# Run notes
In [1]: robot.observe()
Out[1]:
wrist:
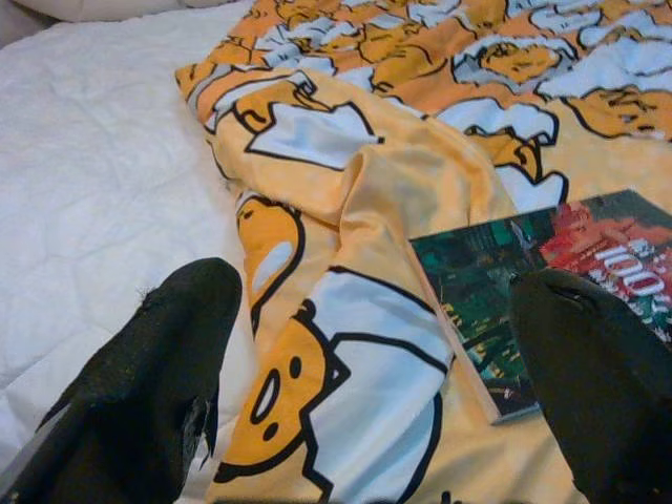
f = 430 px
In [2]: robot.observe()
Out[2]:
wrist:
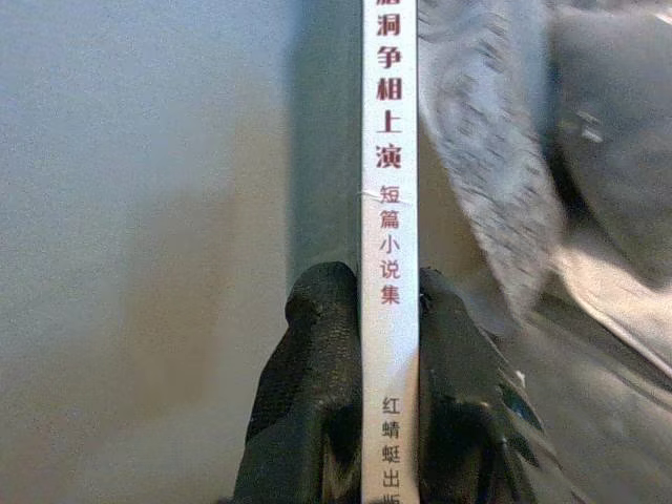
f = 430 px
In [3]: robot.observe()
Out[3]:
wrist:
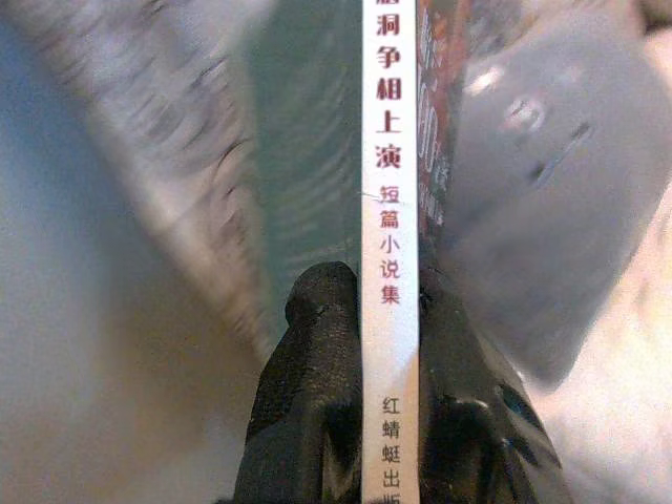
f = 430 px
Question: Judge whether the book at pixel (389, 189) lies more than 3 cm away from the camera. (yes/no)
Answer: yes

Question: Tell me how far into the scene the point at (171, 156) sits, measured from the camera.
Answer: I'd say 24 cm.

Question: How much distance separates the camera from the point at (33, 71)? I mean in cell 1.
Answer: It's roughly 90 cm from the lens.

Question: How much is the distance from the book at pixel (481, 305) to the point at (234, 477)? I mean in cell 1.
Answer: About 19 cm apart.

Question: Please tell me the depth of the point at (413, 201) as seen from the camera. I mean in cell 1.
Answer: The point at (413, 201) sits about 34 cm away.

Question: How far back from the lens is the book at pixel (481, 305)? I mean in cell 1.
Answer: 29 cm.

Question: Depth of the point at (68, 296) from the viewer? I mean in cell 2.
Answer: Maybe 36 cm.

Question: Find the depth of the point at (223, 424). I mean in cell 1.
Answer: Depth: 29 cm.

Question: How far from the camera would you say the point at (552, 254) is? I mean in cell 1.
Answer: 32 cm.

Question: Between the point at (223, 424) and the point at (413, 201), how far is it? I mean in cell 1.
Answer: 22 cm

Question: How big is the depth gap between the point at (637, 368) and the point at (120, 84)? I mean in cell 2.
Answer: Close to 7 cm.

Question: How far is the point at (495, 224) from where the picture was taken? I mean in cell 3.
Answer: It's about 32 cm away.

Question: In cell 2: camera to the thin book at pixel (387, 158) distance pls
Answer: It's 7 cm away.

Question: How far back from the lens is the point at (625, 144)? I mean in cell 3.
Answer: The depth is 34 cm.

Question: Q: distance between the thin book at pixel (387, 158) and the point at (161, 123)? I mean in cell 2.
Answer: The distance is about 33 cm.

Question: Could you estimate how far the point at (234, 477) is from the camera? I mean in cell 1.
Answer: It's about 25 cm away.

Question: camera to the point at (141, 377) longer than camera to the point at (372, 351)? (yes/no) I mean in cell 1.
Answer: no

